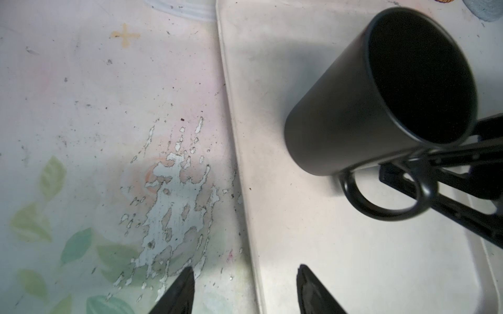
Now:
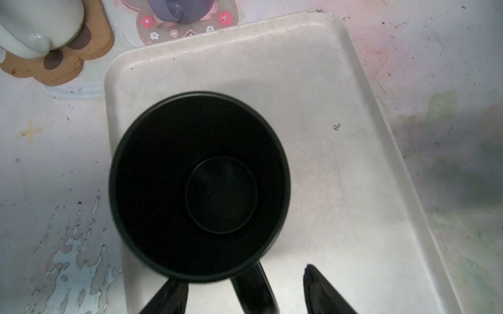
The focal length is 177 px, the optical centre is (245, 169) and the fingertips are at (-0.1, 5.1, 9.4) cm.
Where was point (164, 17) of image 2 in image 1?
out of view
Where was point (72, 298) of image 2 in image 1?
[176, 212]
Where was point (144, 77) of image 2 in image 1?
[249, 14]
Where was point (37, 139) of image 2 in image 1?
[133, 45]
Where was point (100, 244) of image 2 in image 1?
[204, 163]
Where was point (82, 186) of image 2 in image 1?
[185, 104]
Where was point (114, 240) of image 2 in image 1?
[219, 161]
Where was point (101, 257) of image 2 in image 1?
[206, 176]
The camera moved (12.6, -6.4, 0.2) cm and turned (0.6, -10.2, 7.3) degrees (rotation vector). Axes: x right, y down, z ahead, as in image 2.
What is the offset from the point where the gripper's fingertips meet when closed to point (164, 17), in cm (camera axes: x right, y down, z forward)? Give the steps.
Same point in image 1: out of view, so can't triangulate
Depth ≈ 19.4 cm
Right of the camera ≈ -8.9 cm
Down from the camera ≈ -15.7 cm
Offset = (right, down, depth) - fingertips = (-8.9, -15.7, 19.4) - (-0.1, 5.1, 9.4) = (-8.8, -20.8, 10.0) cm
If I closed now, would that point be between the fingertips? no
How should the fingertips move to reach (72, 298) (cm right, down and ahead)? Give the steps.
Same point in image 1: (176, 212)
Lens distortion: small
Corrected for the turn = (176, 212) rotated by (-0.6, 10.2, -7.3) degrees = (216, 218)
Disparity in x = 216 - 72 = 144 px
Pixels from centre = 216 - 245 = -29 px
Depth = (focal length × move right - pixels from centre × move ahead) / disparity = (177 × 12.6 - (-29) × 0.2) / 144 = (2230.2 - (-5.8)) / 144 = 2236 / 144 = 15.5 cm
Right of the camera ≈ -15.3 cm
Down from the camera ≈ 10.5 cm
Offset = (right, down, depth) - fingertips = (-15.3, 10.5, 15.5) - (-0.1, 5.1, 9.4) = (-15.2, 5.4, 6.1) cm
If I closed now, would that point be between the fingertips? no
